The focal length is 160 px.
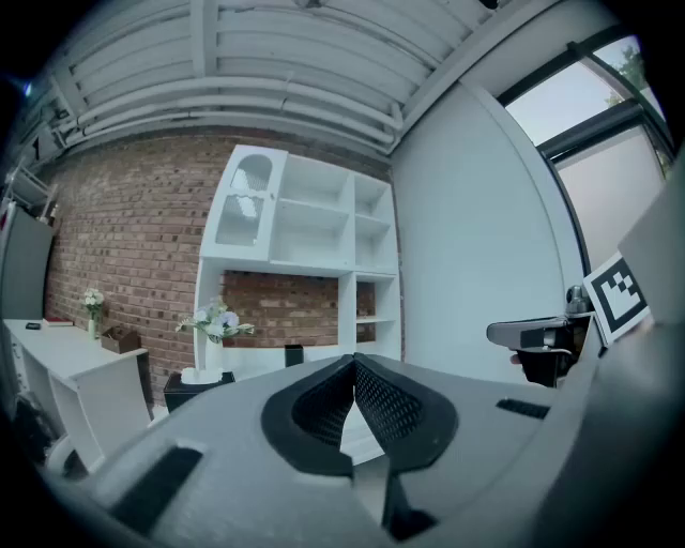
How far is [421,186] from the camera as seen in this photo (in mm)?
1176

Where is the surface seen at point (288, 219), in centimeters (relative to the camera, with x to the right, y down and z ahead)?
(-34.7, -31.3, 89.0)

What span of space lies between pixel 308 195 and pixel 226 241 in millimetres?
628

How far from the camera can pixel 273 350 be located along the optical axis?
30.74 inches

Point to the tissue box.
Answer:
[192, 387]

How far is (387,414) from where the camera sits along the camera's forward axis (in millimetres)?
67

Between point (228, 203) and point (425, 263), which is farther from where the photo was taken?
point (425, 263)

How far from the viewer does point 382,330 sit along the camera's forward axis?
3.184 ft

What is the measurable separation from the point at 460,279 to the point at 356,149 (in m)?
1.511

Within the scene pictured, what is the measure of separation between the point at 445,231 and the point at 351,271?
28.22 inches

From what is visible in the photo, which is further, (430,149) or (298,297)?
(430,149)

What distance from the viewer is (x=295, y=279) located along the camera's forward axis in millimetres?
971

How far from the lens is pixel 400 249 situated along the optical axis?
137.4cm

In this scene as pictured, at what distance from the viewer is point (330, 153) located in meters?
1.257

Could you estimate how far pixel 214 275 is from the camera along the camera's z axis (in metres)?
0.665

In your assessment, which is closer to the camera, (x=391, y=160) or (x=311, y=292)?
(x=311, y=292)

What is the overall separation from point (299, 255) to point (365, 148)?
4.332ft

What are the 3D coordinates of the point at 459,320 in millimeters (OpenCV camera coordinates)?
(676, 286, 848)
